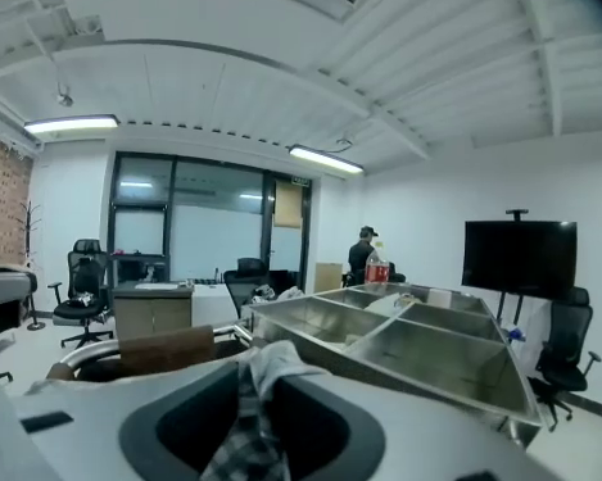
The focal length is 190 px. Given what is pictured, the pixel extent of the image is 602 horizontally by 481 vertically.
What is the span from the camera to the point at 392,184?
11.261 feet

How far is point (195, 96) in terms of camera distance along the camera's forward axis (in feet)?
6.080

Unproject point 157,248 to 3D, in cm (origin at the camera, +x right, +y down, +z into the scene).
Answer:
(-229.1, 7.1, 257.1)

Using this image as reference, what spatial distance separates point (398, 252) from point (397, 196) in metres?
0.942

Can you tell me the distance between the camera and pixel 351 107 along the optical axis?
1.970 metres

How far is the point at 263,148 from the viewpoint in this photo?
3104 millimetres

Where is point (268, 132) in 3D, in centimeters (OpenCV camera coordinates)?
(-43.7, -168.1, 283.2)

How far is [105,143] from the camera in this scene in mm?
1896

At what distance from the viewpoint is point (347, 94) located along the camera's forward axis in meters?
1.877

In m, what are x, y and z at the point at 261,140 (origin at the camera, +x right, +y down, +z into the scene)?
(-0.601, -1.681, 3.046)

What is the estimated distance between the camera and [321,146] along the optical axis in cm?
327.9

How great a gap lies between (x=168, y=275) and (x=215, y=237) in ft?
3.335

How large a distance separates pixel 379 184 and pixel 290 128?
1.920m

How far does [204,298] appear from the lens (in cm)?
222.2

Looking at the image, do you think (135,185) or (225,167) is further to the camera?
(225,167)

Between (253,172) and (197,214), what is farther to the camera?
(253,172)

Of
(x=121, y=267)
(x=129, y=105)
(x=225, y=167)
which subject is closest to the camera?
(x=129, y=105)

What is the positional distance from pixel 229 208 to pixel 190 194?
2.343 ft

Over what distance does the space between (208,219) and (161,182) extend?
1040 millimetres

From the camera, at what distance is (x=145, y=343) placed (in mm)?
204

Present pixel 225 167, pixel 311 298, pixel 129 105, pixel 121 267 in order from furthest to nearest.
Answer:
pixel 225 167, pixel 121 267, pixel 129 105, pixel 311 298

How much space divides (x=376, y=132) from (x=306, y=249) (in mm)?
2392

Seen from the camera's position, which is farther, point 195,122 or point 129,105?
point 195,122
